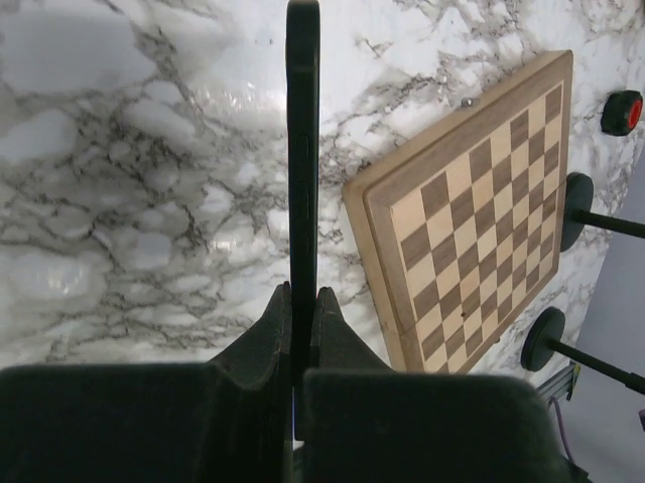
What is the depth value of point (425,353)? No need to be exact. Close to 375 mm.
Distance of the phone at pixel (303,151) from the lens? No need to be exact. 100 mm or so.
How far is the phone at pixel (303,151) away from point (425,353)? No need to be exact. Roughly 319 mm in a straight line.
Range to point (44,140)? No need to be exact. Somewhere near 168 mm.
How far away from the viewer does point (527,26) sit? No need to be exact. 360 mm.
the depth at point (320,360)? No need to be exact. It's roughly 81 mm from the lens.
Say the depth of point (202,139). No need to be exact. Maybe 209 mm.
